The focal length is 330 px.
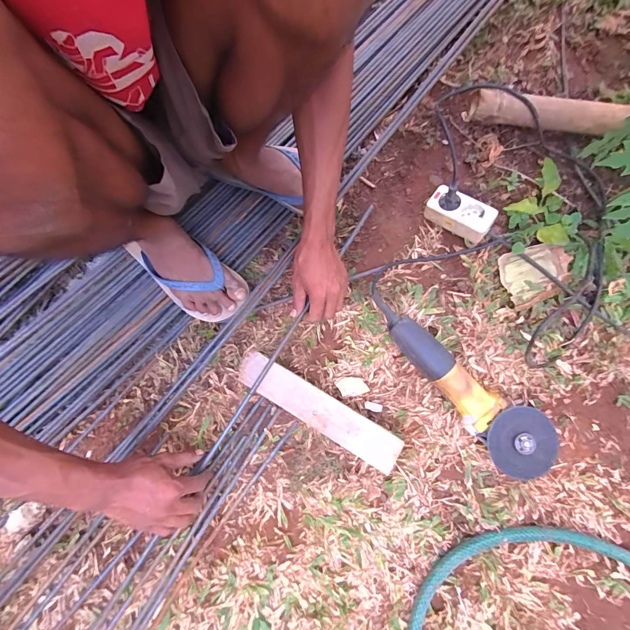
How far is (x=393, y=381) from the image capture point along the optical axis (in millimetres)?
558

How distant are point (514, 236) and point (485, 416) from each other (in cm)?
30.8

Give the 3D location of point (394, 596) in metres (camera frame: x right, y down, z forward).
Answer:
(0.124, 0.437, 0.505)

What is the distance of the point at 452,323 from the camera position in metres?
0.573

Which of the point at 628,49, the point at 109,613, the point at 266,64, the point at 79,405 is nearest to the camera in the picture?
the point at 266,64

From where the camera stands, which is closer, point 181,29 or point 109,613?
point 181,29

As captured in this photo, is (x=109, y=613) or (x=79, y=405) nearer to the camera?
(x=109, y=613)

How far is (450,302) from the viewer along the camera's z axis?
58.0 cm

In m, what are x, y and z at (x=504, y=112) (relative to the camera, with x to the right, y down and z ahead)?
(0.341, -0.364, 0.585)

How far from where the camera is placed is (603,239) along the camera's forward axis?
22.56 inches

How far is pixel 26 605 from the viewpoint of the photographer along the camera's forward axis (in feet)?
1.559

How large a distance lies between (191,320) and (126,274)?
0.149 metres

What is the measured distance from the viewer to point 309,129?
16.95 inches

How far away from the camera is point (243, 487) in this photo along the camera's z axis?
52.0 centimetres

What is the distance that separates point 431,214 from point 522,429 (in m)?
0.380

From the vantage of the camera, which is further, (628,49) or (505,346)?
(628,49)

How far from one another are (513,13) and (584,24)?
0.142m

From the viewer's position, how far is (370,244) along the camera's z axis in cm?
61.9

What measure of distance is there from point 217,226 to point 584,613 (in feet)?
2.822

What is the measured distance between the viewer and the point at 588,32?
2.170ft

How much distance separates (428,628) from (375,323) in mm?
477

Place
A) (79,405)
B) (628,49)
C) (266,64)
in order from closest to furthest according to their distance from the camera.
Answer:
1. (266,64)
2. (79,405)
3. (628,49)

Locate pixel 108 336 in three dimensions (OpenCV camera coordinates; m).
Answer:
(-0.376, 0.038, 0.592)
